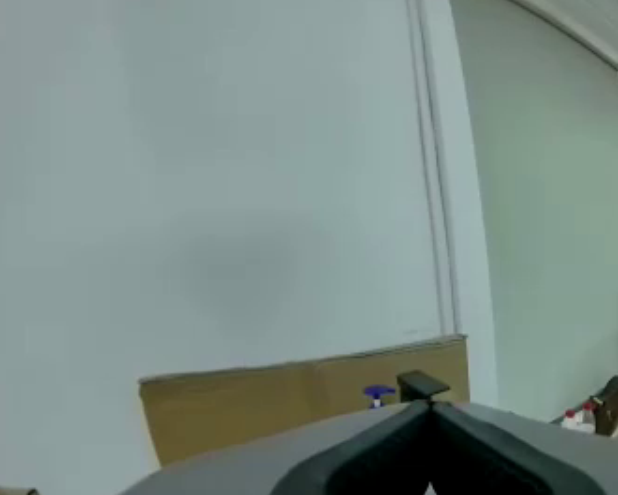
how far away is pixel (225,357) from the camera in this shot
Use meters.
That's 0.518m.
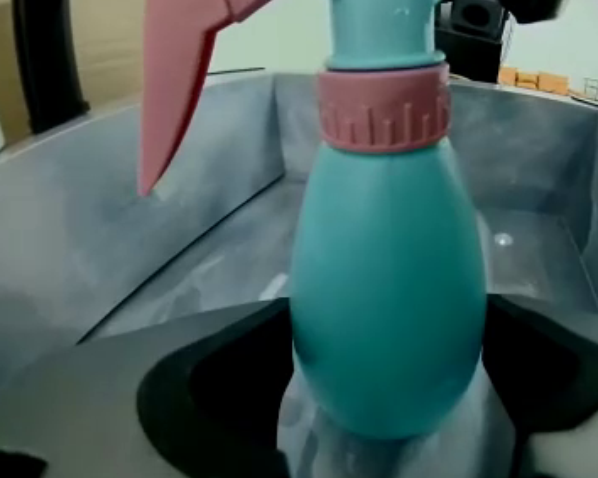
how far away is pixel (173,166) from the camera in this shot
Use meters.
That's 0.217m.
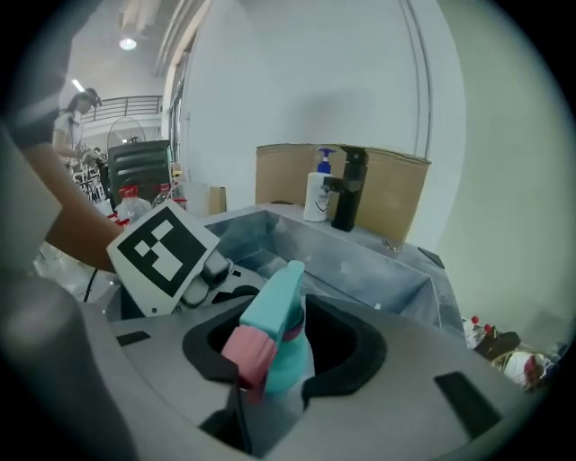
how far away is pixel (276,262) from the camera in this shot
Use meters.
That's 0.396m.
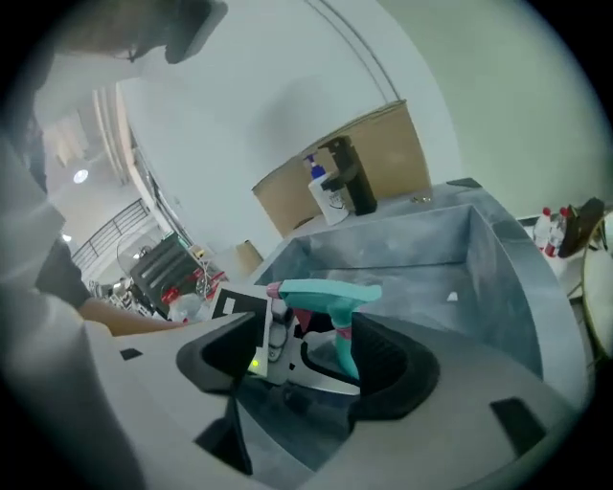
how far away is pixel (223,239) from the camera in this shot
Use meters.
That's 1.193m.
